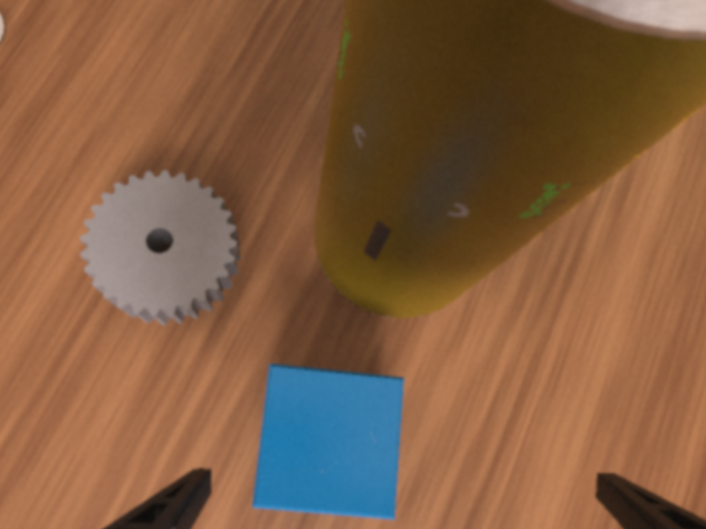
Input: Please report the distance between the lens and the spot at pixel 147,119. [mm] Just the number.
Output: 184
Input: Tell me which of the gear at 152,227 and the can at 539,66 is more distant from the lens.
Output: gear
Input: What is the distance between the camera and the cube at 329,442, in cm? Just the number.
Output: 13.0
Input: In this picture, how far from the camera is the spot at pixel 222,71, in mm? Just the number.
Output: 192
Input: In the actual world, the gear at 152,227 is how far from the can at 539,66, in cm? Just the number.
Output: 12.7
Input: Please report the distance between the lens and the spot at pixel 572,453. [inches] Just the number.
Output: 6.6
